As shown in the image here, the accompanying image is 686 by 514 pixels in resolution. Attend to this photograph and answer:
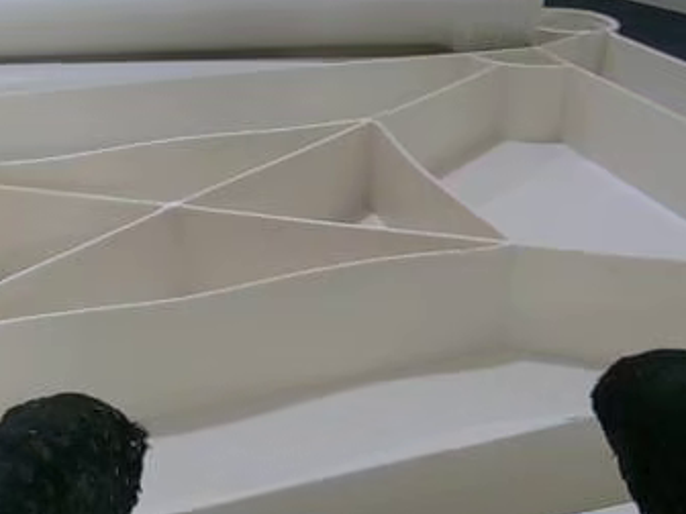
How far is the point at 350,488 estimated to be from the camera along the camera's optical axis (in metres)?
0.14

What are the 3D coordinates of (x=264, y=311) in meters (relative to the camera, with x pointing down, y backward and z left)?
(0.014, -0.197, 0.019)

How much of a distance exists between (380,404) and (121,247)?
8.2 cm

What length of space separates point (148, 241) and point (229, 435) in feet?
0.21

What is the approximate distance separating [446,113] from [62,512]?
0.28 meters

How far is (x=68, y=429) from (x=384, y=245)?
143 mm

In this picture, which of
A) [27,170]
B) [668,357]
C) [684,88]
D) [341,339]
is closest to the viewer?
[668,357]

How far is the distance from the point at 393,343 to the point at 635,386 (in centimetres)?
11.8

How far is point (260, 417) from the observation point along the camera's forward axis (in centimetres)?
19.4

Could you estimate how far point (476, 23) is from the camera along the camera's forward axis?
1.231ft

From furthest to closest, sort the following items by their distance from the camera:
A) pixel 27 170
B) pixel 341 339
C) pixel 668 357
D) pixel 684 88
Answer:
pixel 684 88 > pixel 27 170 > pixel 341 339 > pixel 668 357

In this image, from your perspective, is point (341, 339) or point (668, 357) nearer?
point (668, 357)

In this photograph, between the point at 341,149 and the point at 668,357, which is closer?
the point at 668,357

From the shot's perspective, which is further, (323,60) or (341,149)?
(323,60)

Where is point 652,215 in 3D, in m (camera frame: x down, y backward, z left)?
(-0.015, -0.310, -0.115)

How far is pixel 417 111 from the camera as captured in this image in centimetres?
32.2

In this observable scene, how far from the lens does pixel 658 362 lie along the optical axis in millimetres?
95

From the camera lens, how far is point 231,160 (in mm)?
286

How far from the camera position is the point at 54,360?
0.588 feet

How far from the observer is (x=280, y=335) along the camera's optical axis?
0.20m

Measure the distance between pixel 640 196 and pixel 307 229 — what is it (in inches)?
6.41

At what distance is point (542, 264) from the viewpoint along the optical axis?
0.21 metres

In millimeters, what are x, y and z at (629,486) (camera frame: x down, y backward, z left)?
(27, -95, -34)
